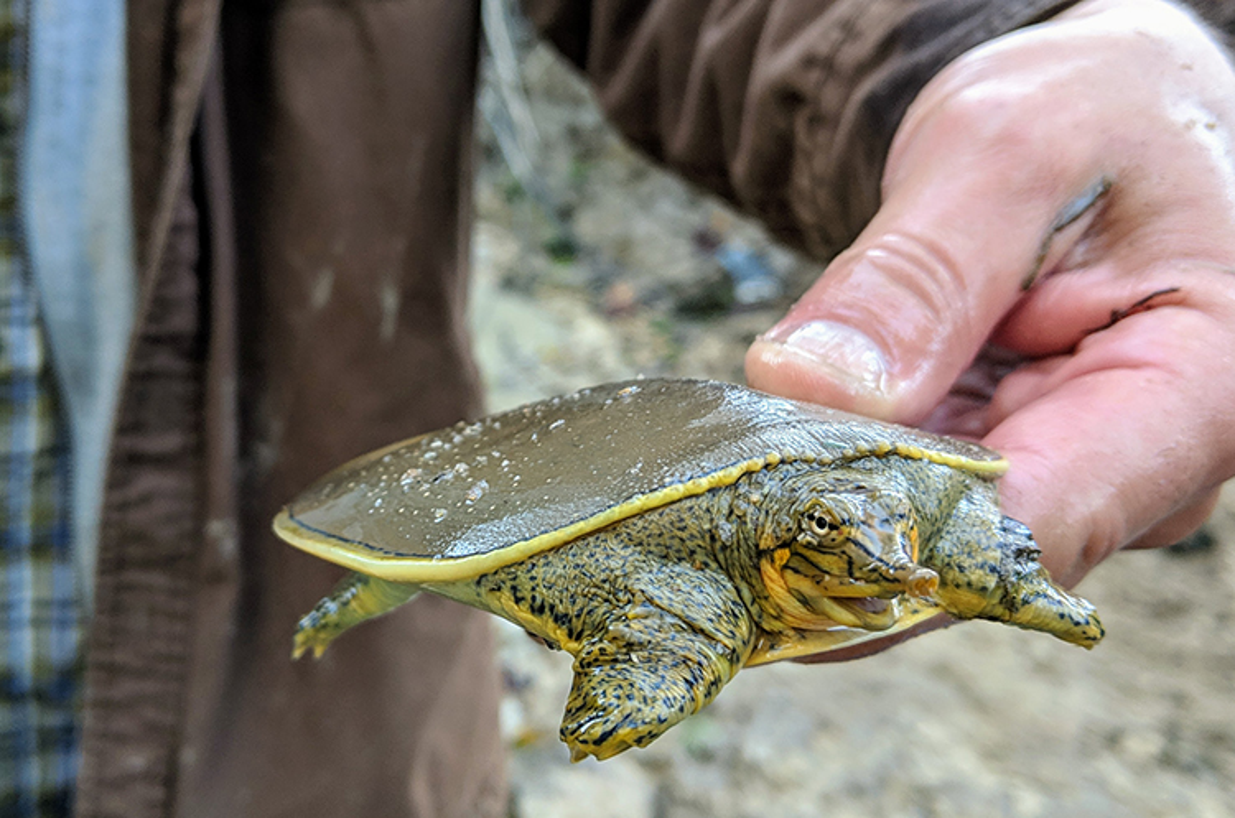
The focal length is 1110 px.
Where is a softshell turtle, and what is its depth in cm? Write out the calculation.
Location: (677, 539)
Edge pixels: (275, 525), (1033, 545)
Apparent size = √((1033 - 275)² + (545 - 525)²) = 758 px
Real size ≈ 11.4 cm
Distance = focal length × real size / apparent size = 1110 × 11.4 / 758 = 16.7 cm
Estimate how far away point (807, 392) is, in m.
0.183
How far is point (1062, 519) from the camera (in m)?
0.175
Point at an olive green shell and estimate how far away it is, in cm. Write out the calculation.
Location: (572, 474)
Edge pixels: (275, 529), (997, 455)
Apparent size = √((997 - 275)² + (529 - 455)²) = 726 px
Real size ≈ 11.1 cm
Distance = focal length × real size / apparent size = 1110 × 11.1 / 726 = 17.0 cm
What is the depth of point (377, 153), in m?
0.238
